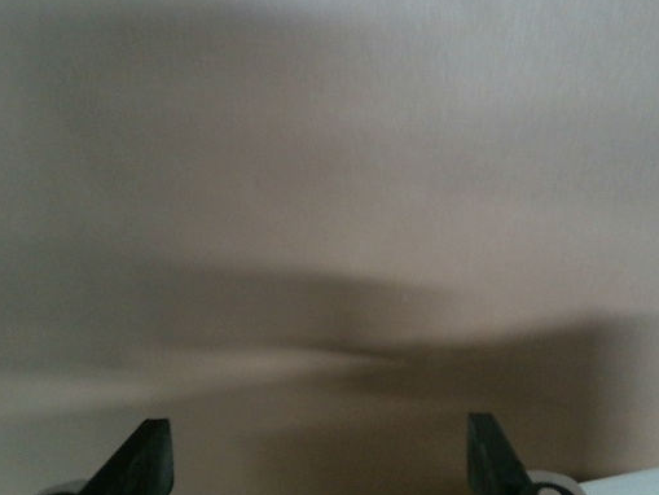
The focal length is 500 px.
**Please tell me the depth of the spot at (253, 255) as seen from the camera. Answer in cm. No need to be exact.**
About 18cm.

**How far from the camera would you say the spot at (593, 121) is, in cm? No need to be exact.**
The camera is 17cm from the spot at (593, 121).

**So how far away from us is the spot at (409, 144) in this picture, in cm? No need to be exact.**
That's 17cm.

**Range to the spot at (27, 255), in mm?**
Looks like 181mm.

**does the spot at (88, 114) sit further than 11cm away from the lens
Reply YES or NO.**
YES

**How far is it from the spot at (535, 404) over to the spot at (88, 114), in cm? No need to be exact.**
Estimated: 21cm.

